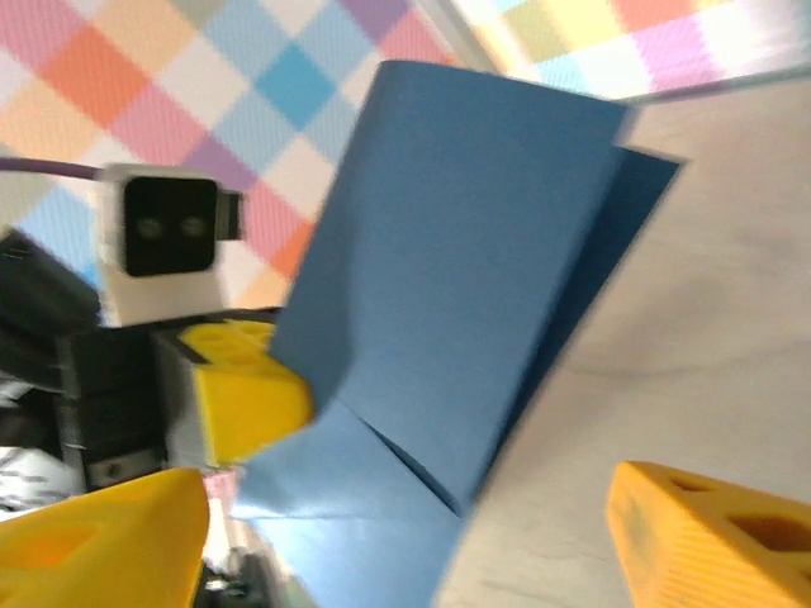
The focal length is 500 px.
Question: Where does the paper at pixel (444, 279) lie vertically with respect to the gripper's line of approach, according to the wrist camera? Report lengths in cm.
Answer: 2.2 centimetres up

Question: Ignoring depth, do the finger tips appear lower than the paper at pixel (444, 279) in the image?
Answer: yes

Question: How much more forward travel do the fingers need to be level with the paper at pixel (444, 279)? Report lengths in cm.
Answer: 5.0 centimetres

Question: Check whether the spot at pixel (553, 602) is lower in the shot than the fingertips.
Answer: yes

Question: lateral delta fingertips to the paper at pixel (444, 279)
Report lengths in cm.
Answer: 1.0 centimetres right

